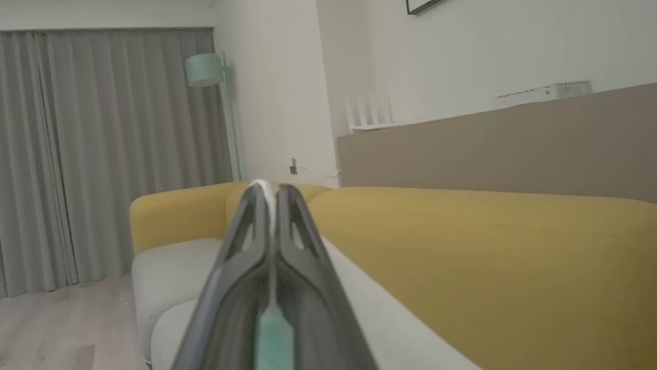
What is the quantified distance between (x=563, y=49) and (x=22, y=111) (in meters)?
3.495

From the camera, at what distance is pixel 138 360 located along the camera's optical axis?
1744mm

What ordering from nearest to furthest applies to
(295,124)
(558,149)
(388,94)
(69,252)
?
(558,149), (388,94), (295,124), (69,252)

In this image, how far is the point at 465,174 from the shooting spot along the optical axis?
4.282 feet

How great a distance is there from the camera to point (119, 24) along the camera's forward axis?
3.192 m

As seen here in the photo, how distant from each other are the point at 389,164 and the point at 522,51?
0.576m

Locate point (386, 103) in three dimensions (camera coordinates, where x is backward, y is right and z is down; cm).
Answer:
(-200.0, 27.1, -39.6)

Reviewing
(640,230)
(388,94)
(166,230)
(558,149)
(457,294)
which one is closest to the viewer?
(640,230)

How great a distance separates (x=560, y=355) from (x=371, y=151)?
1.080 m

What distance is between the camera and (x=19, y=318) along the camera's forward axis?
2371mm

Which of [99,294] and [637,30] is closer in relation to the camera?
[637,30]

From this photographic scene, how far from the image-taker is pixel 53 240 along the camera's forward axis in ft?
9.795

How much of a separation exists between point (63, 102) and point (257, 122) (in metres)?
1.662

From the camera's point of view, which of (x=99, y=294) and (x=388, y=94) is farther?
(x=99, y=294)

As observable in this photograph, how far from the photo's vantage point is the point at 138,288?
5.976 ft

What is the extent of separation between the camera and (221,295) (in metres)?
0.070

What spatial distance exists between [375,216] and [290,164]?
1296 mm

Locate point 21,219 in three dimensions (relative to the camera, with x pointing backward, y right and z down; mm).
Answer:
(-2877, -2399, 278)

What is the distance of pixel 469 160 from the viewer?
1.279 m

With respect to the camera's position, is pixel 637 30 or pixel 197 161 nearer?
pixel 637 30

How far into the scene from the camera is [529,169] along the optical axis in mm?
1113

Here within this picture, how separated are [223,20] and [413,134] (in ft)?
8.198

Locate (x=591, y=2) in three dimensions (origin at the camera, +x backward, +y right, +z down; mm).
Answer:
(-1174, 715, -502)
